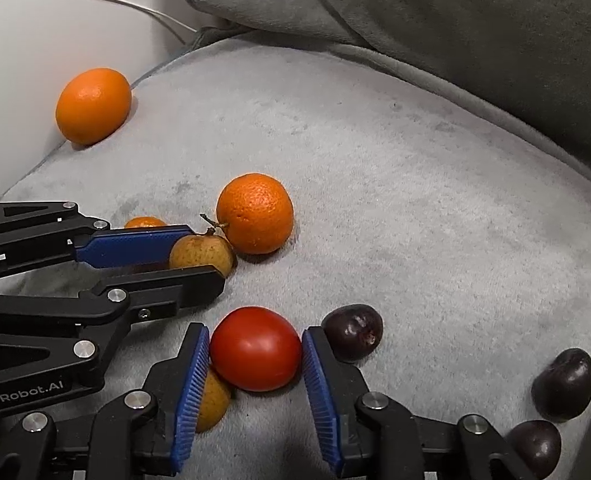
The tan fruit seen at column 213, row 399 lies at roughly 111 millimetres from the camera.
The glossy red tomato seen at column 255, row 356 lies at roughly 108 millimetres from the camera.
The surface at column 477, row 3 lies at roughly 143 millimetres from the camera.
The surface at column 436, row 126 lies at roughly 191 millimetres from the camera.
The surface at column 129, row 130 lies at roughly 254 millimetres from the camera.
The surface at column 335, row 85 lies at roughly 231 millimetres from the camera.
